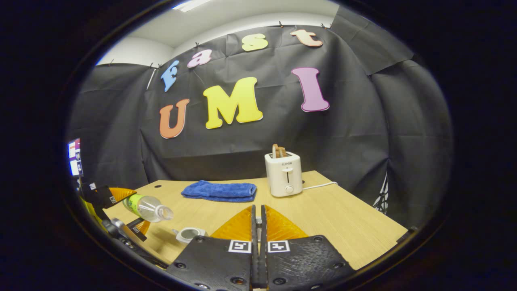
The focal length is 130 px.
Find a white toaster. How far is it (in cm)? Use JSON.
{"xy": [282, 167], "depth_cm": 43.1}
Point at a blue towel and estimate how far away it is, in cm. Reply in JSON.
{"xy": [237, 192], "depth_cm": 45.8}
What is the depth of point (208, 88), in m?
0.726
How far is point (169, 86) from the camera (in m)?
0.801
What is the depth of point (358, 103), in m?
0.525
